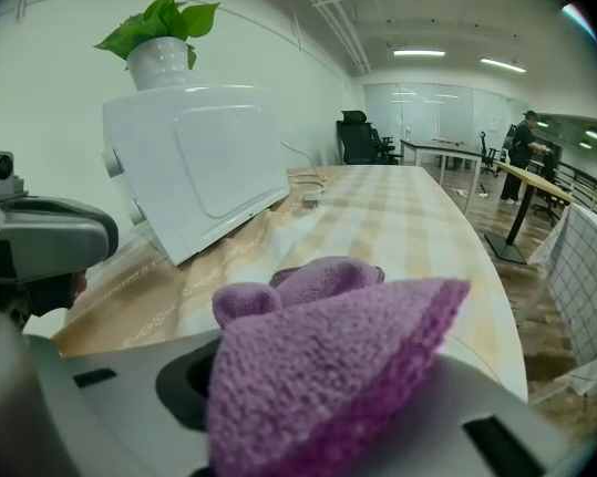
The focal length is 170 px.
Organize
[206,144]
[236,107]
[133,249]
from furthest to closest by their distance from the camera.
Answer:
[133,249], [236,107], [206,144]

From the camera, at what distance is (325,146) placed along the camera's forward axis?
249.3 cm

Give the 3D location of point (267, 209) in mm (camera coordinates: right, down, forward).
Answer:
(-64, -60, 339)

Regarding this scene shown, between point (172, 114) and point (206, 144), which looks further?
point (206, 144)

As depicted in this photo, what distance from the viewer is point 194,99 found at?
16.8 centimetres

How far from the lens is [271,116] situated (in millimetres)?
301

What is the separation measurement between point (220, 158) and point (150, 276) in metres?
0.230

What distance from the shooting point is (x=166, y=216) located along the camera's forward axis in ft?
0.592

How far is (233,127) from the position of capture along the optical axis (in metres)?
0.234

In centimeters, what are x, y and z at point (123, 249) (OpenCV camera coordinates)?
(-49.5, 2.7, 32.8)

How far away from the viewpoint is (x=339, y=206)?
34.4cm

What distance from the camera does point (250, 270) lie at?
0.671ft

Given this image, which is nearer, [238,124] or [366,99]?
[238,124]

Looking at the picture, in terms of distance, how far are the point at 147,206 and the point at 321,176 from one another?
1.716 ft

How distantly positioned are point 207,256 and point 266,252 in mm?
104

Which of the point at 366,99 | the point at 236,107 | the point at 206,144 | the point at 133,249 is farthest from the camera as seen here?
the point at 366,99

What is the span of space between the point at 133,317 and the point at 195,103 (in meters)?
0.309

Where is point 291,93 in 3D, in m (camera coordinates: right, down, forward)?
(-0.033, -1.620, 1.542)

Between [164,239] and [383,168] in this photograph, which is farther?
[383,168]

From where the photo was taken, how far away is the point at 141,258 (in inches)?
10.39

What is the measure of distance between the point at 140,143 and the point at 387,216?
1.244 ft

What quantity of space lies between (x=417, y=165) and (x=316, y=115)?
4.884 feet

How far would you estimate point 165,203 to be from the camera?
176 mm
